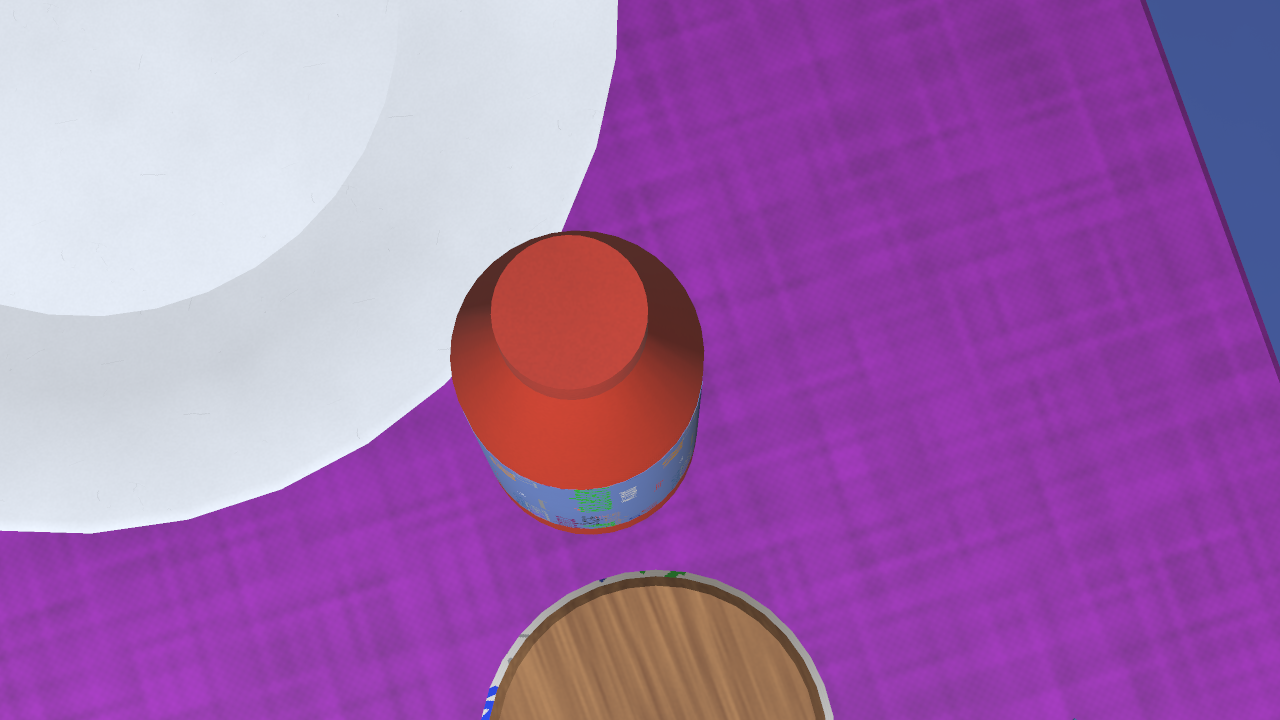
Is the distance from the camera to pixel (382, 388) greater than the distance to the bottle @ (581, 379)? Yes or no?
yes
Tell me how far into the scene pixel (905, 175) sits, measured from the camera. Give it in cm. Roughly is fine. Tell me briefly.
Depth: 66 cm.
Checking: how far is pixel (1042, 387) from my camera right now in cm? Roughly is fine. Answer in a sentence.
The depth is 65 cm.
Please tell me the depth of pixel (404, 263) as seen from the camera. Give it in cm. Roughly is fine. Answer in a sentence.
I'd say 64 cm.
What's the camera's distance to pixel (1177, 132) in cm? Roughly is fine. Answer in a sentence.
It's roughly 66 cm from the lens.
